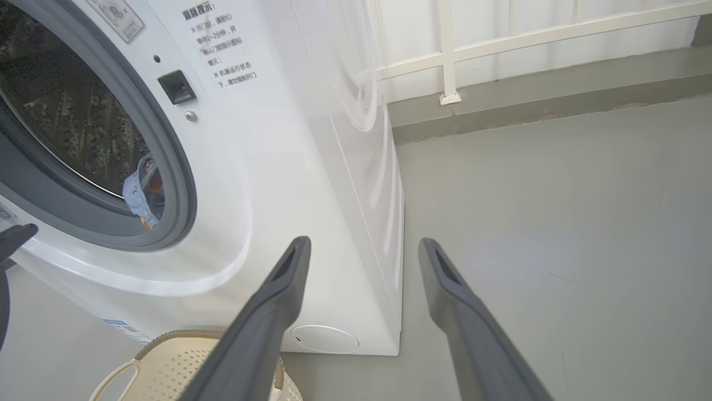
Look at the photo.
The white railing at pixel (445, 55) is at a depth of 755 mm.
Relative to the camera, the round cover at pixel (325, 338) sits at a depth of 385 mm.
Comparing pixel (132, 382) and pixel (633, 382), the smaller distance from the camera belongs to pixel (633, 382).
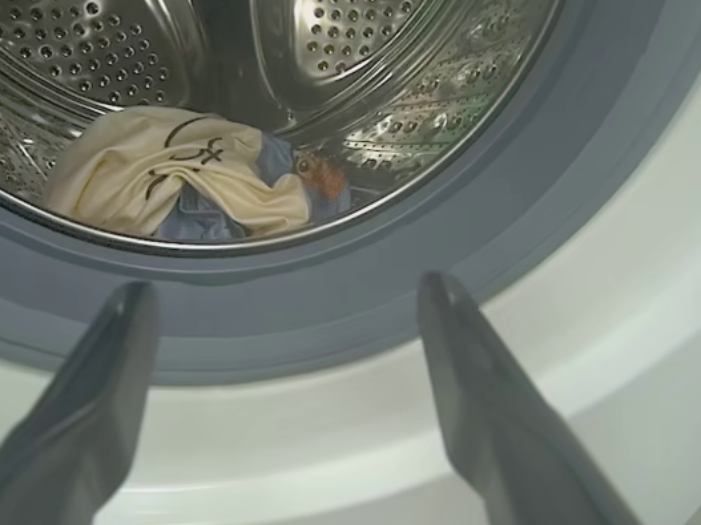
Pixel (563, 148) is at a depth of 252 mm.
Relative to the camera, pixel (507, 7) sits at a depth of 488 mm.
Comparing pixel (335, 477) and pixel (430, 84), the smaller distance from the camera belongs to pixel (335, 477).
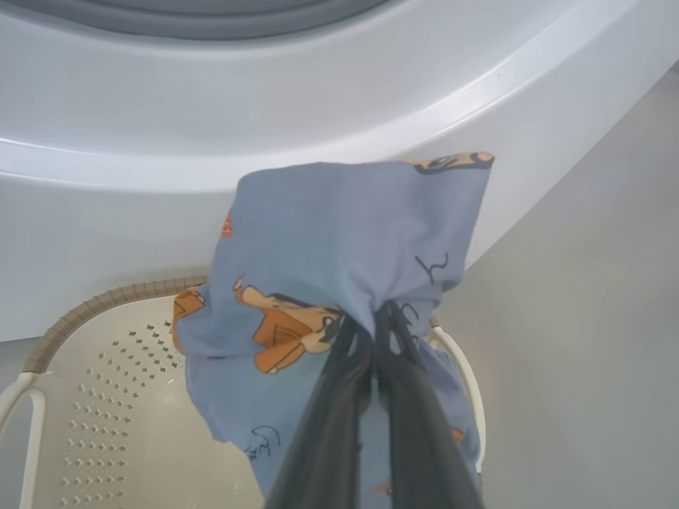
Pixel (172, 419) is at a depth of 342 mm.
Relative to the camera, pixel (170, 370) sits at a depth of 350 mm.
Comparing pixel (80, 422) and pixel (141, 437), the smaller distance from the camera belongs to pixel (80, 422).
